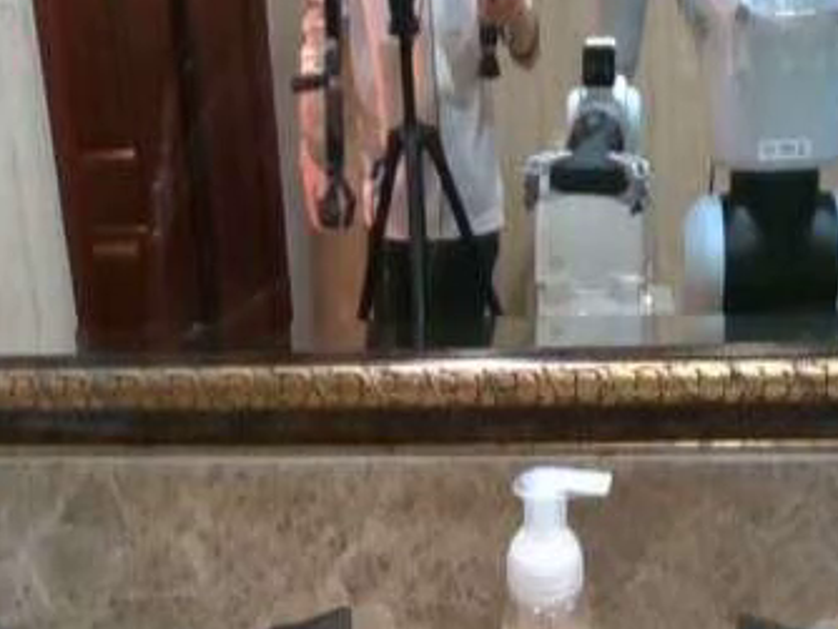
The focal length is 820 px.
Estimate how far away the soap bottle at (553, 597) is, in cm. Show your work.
Actual span ≈ 4.0 cm
Edge pixels: (509, 594), (584, 600)
Apparent span = √((584 - 509)² + (600 - 594)²) = 75 px
Depth = focal length · actual span / apparent span = 820 · 4.0 / 75 = 43.7 cm
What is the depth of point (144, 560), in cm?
57.1
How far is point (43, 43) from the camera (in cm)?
105.7
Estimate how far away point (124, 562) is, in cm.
57.2
